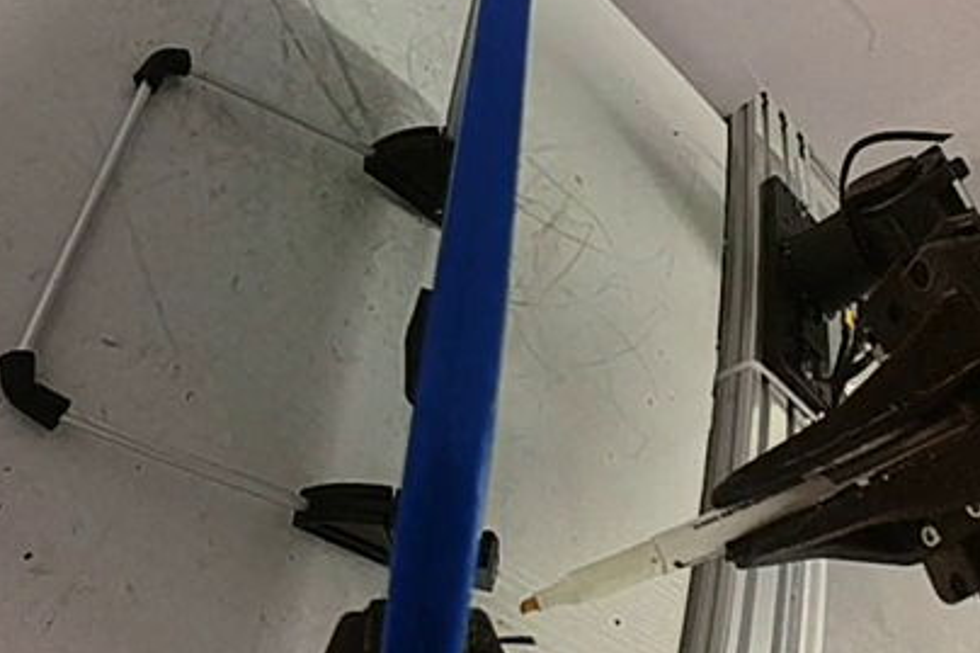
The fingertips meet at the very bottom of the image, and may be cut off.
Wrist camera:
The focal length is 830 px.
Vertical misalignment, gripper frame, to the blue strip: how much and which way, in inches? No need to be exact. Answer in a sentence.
The gripper-frame vertical offset from the gripper line to the blue strip comes out to 2 inches up.
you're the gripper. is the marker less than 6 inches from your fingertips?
yep
